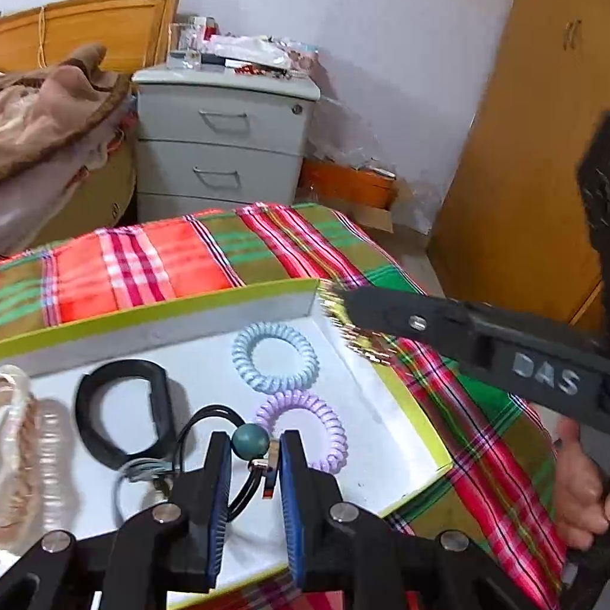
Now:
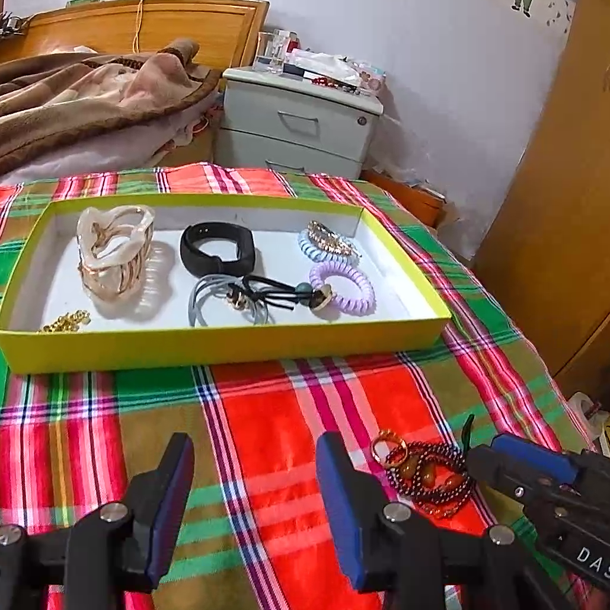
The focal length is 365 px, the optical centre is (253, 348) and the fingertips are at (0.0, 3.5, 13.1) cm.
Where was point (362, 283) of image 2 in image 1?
[326, 417]
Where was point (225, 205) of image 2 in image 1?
[128, 324]
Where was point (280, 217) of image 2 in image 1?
[208, 318]
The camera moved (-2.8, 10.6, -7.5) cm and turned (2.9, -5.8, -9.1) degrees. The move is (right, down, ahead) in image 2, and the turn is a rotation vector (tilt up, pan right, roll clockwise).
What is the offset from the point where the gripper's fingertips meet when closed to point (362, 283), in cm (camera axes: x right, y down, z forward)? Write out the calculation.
Match in image 1: (326, 417)
Lens distortion: small
Without the rotation = (326, 417) rotated by (-2.9, 5.8, 9.1) degrees = (352, 452)
Parallax in y = 452 - 283 = 169 px
Pixels from centre = 452 - 348 = 104 px
Depth = (focal length × move down - pixels from centre × move ahead) / parallax = (365 × 10.6 - 104 × (-7.5)) / 169 = (3869 - (-780)) / 169 = 4649 / 169 = 27.5 cm
Right of the camera ≈ 8.6 cm
Down from the camera ≈ -5.1 cm
From the fingertips = (right, down, depth) - fingertips = (8.6, -5.1, 27.5) - (0.0, 3.5, 13.1) = (8.6, -8.6, 14.4) cm
Between the fingers? no
